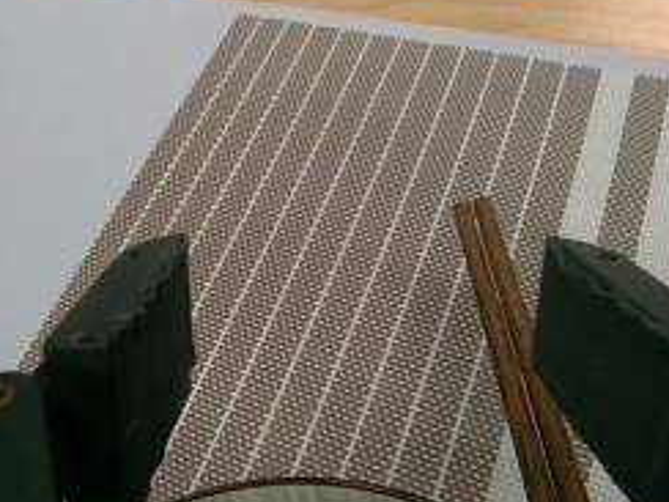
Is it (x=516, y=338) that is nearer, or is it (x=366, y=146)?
(x=516, y=338)

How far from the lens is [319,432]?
0.17 meters

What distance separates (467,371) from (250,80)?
14.4 centimetres

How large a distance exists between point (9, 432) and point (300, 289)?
0.14 m

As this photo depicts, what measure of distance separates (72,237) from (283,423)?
0.358ft

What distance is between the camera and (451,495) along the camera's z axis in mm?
159

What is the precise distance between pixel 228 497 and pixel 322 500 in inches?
0.85

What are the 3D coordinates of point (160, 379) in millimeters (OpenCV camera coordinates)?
(-24, 18, 82)

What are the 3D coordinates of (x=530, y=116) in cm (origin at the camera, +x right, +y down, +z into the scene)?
(6.9, -4.8, 21.2)

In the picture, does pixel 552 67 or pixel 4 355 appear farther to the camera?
pixel 552 67

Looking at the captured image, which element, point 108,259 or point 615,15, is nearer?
point 108,259

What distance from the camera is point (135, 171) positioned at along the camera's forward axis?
228 millimetres

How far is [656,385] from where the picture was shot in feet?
0.24

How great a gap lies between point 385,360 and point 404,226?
1.82 inches

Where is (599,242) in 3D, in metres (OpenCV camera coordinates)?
(0.081, -0.003, 0.186)

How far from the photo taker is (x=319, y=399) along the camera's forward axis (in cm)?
17.6

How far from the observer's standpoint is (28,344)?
0.20 meters

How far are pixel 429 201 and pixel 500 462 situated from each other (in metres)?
0.09

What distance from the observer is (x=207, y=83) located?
0.24 metres

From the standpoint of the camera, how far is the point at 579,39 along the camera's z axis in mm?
244

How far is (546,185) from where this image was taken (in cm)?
19.8

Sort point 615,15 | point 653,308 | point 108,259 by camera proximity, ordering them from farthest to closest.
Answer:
point 615,15
point 108,259
point 653,308

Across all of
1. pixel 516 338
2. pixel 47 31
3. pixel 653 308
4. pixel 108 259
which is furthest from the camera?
pixel 47 31
